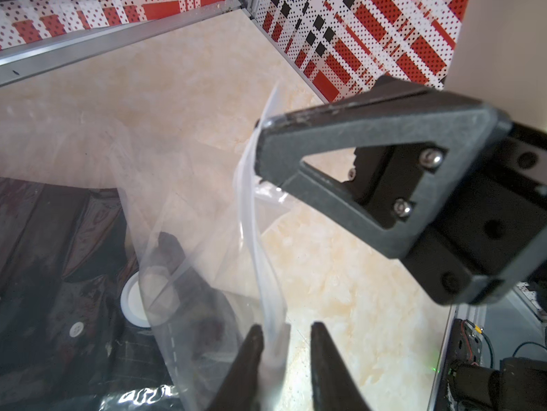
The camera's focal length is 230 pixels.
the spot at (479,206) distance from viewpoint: 8.1 centimetres.
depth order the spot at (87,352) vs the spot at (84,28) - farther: The spot at (84,28).
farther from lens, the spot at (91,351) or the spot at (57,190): The spot at (57,190).
